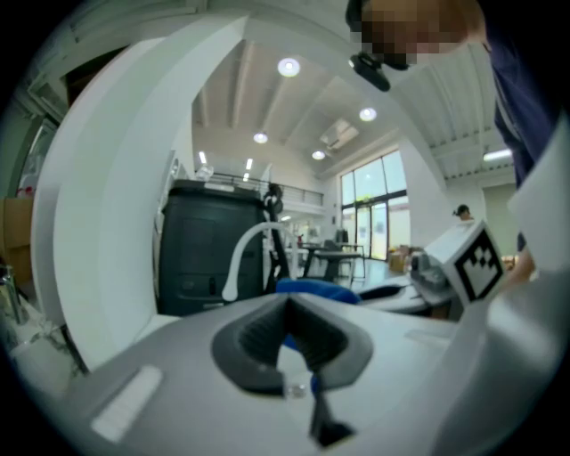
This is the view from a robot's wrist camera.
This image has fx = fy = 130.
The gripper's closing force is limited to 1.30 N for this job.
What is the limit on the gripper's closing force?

The closing force is limited to 1.30 N.

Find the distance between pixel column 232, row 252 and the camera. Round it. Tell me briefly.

0.6 m.

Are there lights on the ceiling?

Yes, several lights are on the ceiling.

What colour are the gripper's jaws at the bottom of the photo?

The gripper's jaws are black.

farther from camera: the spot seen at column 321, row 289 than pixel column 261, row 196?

No.

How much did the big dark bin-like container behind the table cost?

Can't tell from the photo.

